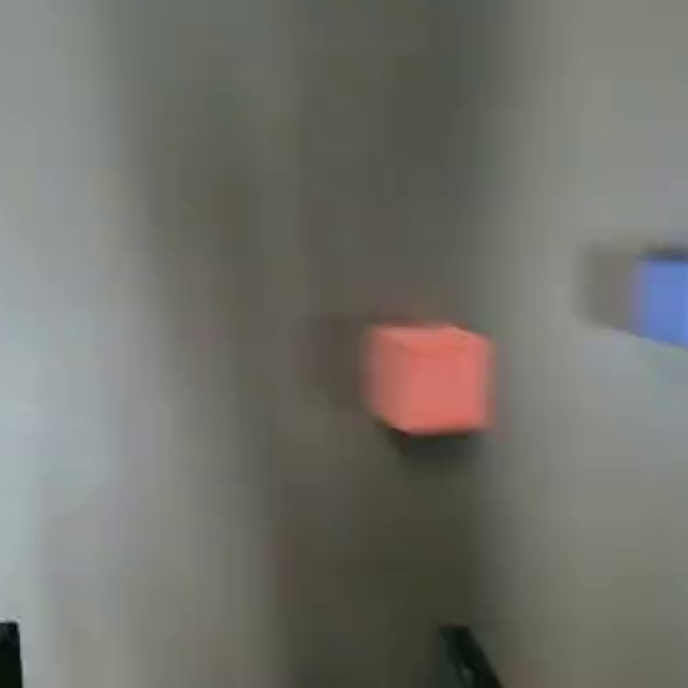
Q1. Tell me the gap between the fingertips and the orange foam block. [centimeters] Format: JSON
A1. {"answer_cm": 35.2}

